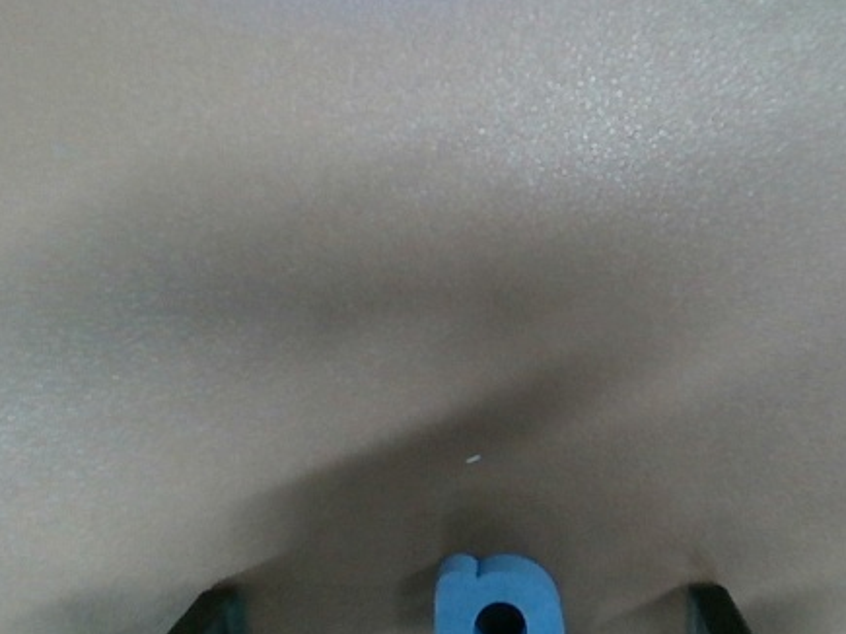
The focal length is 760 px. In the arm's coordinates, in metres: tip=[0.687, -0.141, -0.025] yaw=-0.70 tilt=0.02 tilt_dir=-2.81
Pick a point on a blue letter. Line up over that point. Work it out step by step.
Blue letter: pixel (498, 603)
Where the gripper would land: (468, 599)
Gap right in the picture ≈ 0.007 m
Gap up in the picture ≈ 0.010 m
Picture right, in the arm's axes = (cos(yaw), sin(yaw)) = (cos(-0.70), sin(-0.70)) = (0.765, -0.644)
Picture up, in the arm's axes = (-sin(yaw), cos(yaw)) = (0.644, 0.765)
Move = gap right × picture right + gap up × picture up = 0.007 × (0.765, -0.644) + 0.010 × (0.644, 0.765) = (0.012, 0.003) m
New position = tip + move = (0.687, -0.141) + (0.012, 0.003) = (0.699, -0.138) m
Distance to move = √(0.012² + 0.003²) = 0.012 m
Already lined up (within 0.02 m)? 0.012 < 0.02, so yes
